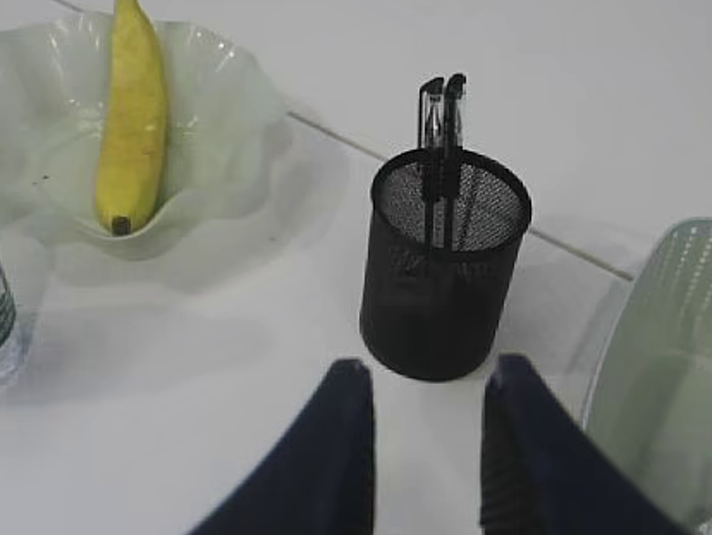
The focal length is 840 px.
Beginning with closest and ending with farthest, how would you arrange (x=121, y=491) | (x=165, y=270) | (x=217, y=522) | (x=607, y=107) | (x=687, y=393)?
(x=217, y=522) < (x=121, y=491) < (x=687, y=393) < (x=165, y=270) < (x=607, y=107)

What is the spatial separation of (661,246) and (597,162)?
207 millimetres

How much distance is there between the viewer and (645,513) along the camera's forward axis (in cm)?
7.9

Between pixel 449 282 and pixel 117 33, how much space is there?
0.32 meters

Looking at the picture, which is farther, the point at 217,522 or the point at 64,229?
the point at 64,229

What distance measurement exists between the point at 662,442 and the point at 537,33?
1.410ft

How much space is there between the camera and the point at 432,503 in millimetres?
422

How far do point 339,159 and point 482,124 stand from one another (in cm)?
12.1

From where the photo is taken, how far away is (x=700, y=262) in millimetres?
456

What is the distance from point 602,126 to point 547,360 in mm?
249

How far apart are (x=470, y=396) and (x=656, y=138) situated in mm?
303

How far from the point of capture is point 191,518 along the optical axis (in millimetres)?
413

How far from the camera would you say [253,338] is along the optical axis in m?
0.49

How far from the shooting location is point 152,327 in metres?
0.49

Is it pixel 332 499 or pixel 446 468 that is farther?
pixel 446 468

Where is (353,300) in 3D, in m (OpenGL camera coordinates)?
(-0.001, -0.019, -0.511)

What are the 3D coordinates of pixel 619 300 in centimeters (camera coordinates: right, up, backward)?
(16.6, -2.1, -52.2)

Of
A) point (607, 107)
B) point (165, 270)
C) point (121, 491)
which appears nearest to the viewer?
point (121, 491)

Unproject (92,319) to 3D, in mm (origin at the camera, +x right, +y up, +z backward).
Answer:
(-146, -28, -493)

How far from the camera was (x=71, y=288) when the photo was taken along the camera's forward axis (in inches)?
20.01

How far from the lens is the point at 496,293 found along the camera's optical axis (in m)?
0.43

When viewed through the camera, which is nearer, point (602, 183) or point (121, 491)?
point (121, 491)

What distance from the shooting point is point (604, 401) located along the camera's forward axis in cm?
44.0
